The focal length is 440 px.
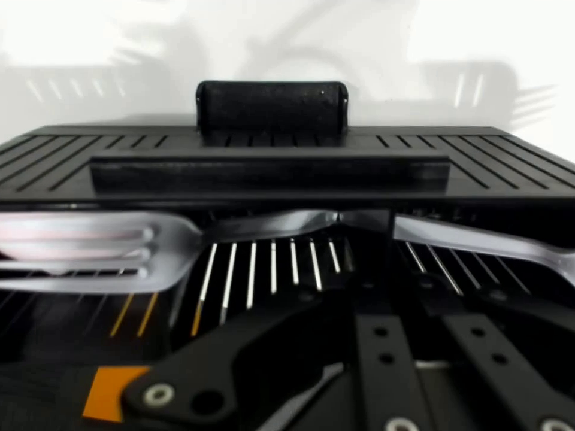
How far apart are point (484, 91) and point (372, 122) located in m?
0.063

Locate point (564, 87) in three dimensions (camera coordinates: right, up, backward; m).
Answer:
(0.153, 0.071, -0.244)

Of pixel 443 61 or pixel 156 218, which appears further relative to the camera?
pixel 443 61

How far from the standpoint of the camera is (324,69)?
22.7cm

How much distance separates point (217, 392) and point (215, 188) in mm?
74

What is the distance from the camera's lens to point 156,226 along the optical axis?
14.0cm

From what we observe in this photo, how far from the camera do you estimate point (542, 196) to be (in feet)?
0.477

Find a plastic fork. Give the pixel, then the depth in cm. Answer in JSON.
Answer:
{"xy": [173, 254], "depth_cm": 14.3}

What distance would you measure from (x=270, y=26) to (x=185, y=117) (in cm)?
6.4

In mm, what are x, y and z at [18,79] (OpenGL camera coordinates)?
(-132, 67, -216)

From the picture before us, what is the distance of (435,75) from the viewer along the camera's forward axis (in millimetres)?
233

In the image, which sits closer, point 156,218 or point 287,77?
point 156,218

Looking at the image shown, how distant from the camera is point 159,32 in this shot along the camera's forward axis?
0.211m

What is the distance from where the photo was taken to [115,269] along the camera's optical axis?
14.6cm

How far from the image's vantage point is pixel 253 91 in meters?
0.221

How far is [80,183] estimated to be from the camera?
15.0 cm

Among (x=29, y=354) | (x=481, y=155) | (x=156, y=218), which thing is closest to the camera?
(x=156, y=218)

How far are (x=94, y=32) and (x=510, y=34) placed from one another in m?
0.207
